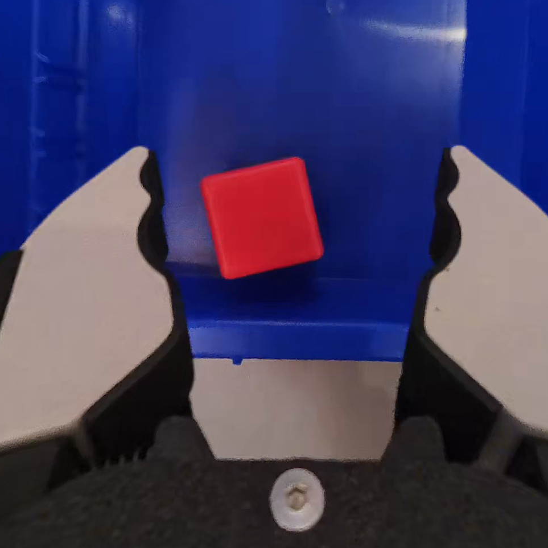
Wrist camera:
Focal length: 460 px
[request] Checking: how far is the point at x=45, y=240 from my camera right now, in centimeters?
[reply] 9.3 cm
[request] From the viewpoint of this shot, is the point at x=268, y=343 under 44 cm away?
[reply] yes
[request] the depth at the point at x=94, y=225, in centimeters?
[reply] 9.6 cm
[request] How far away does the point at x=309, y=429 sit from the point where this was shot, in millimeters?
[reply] 248 mm
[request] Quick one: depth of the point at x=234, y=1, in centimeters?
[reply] 19.4 cm
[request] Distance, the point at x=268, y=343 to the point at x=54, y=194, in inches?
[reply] 3.6 in
